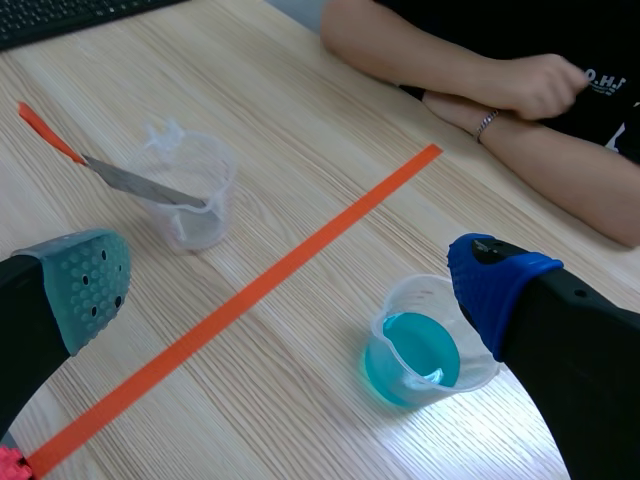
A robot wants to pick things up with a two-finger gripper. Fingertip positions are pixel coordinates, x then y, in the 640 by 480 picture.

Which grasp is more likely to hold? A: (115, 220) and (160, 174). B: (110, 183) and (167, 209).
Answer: A

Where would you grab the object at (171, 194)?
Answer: [[105, 208], [164, 171]]

